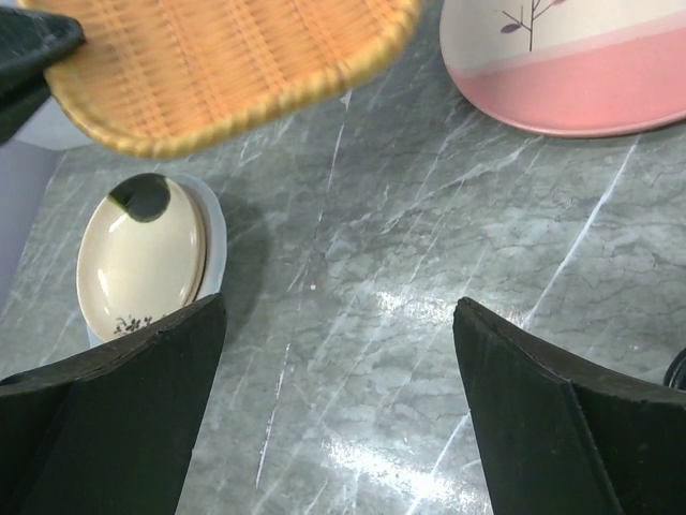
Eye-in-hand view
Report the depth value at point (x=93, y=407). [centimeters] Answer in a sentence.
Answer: Point (x=93, y=407) is at a depth of 7.6 centimeters.
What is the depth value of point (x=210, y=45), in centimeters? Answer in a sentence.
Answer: Point (x=210, y=45) has a depth from the camera of 21.4 centimeters.
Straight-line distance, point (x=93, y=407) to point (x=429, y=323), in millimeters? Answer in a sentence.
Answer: The straight-line distance between point (x=93, y=407) and point (x=429, y=323) is 212 millimeters.
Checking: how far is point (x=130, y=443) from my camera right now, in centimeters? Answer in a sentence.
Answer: The range from the camera to point (x=130, y=443) is 8.8 centimeters.
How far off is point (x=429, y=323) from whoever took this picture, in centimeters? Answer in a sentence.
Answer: Point (x=429, y=323) appears at a camera distance of 26.5 centimeters.
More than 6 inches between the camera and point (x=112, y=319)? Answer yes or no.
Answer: yes
